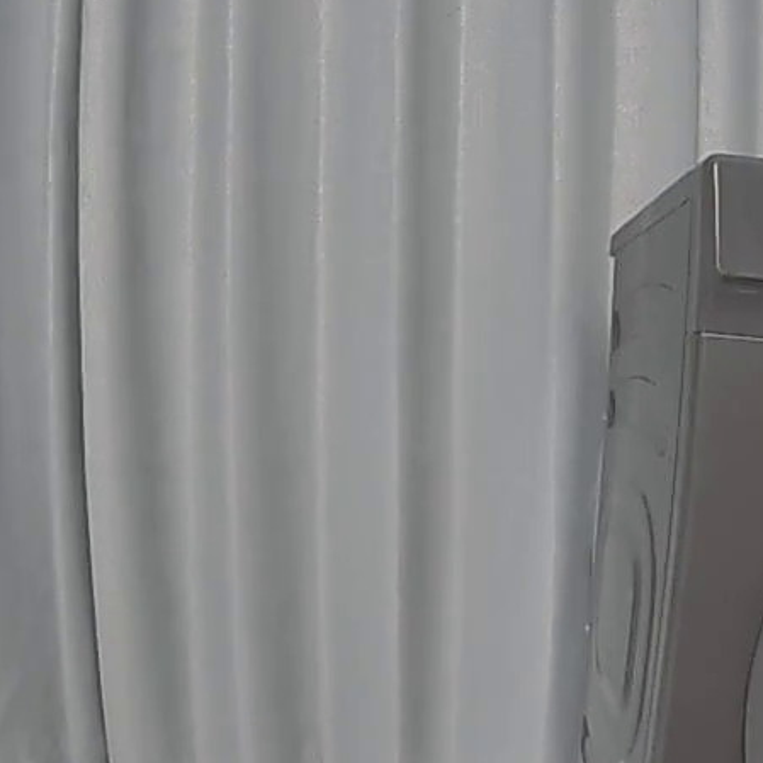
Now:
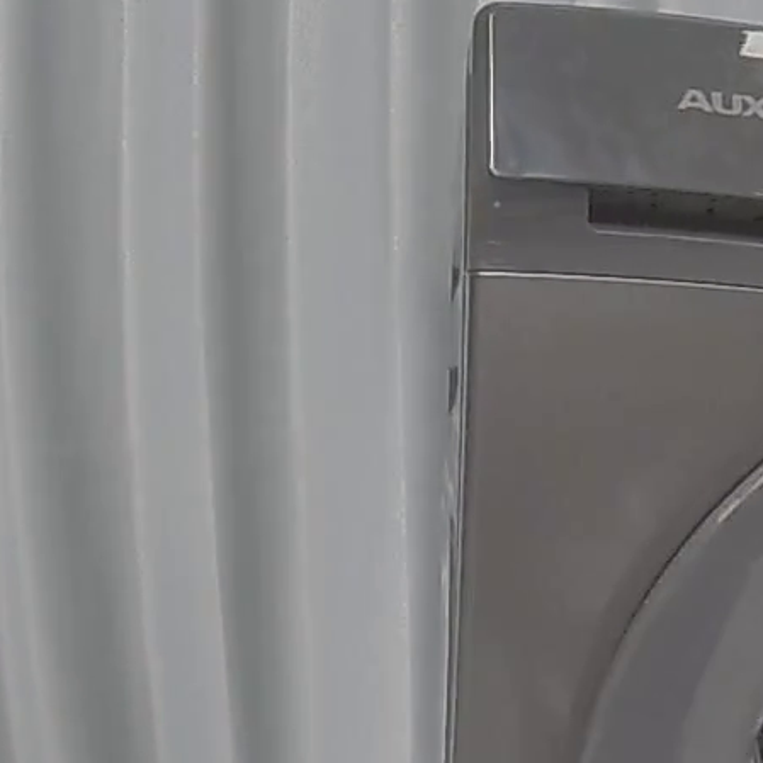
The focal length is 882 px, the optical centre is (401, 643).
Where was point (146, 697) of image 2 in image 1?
[318, 661]
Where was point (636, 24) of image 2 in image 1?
out of view
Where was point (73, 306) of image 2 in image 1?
[279, 327]
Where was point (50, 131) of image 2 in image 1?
[264, 180]
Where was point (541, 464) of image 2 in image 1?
[737, 461]
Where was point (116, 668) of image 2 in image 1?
[295, 635]
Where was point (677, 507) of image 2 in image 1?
out of view
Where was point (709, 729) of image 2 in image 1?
out of view
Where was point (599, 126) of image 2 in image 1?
out of view
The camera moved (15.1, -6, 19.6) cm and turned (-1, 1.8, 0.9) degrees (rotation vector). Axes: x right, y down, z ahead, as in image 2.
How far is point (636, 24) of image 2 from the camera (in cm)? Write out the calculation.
In image 1: out of view, so can't triangulate
Estimated depth ≈ 33.4 cm
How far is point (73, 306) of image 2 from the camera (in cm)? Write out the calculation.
In image 1: (279, 327)
Lens distortion: too large to triangulate
Estimated depth ≈ 86.1 cm
